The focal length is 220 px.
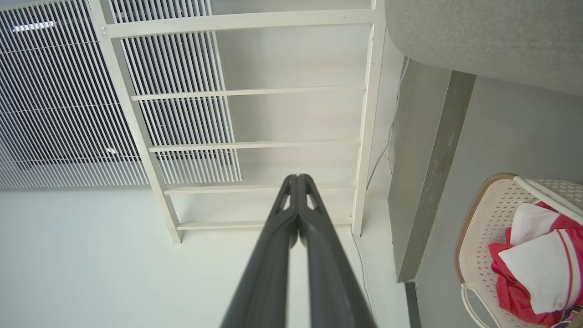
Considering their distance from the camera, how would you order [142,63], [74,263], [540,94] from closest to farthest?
[540,94] → [142,63] → [74,263]

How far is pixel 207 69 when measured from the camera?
770 millimetres

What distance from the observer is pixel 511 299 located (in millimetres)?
410

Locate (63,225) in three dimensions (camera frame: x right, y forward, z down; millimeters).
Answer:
(-1177, 1075, 328)

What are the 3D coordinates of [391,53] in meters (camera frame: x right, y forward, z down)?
(0.391, 0.879, -0.430)

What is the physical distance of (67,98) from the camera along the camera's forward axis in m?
0.905

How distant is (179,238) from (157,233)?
13.0 centimetres

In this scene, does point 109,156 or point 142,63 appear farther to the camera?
point 109,156

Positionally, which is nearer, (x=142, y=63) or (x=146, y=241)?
(x=142, y=63)

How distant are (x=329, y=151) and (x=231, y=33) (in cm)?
67.6

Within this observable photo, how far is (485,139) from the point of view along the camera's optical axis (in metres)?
0.570

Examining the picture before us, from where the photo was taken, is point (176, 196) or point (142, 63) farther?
point (176, 196)

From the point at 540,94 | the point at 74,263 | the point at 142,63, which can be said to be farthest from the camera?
the point at 74,263

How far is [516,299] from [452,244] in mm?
324

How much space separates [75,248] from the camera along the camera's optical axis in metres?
1.038

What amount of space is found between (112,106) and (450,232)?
4.550ft

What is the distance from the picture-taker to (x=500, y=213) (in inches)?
17.42

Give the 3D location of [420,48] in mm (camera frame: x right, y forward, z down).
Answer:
(185, 320, -165)

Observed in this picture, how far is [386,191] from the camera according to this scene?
3.590 ft

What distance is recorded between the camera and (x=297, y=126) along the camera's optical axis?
42.38 inches

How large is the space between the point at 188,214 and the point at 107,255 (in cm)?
43.3

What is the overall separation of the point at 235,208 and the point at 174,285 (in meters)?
0.429

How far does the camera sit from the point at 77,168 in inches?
42.96
